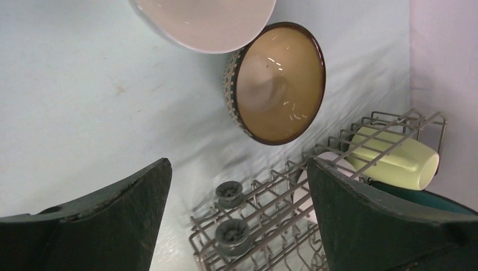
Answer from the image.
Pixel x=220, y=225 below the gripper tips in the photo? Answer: Yes.
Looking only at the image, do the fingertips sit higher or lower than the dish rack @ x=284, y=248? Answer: Higher.
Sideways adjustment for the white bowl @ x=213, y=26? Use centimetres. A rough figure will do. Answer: Left 2 centimetres.
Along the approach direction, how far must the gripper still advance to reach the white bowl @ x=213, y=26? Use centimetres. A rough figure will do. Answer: ~10 centimetres.
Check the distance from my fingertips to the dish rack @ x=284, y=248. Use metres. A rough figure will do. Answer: ~0.30 metres.
